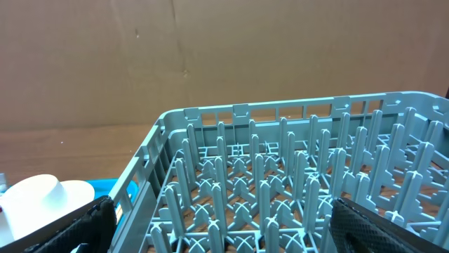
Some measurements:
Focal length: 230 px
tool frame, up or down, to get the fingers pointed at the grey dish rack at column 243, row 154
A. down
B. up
A

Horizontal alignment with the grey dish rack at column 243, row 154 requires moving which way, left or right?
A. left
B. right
B

